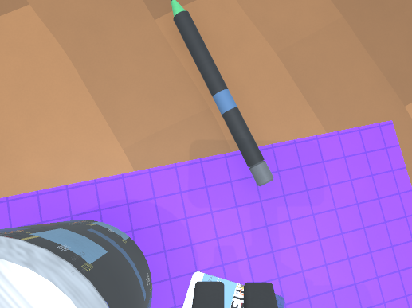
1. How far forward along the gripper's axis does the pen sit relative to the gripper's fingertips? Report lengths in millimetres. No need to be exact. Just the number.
84
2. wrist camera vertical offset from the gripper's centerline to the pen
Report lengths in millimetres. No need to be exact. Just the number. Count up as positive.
69
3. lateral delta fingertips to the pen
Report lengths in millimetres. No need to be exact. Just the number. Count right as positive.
-5
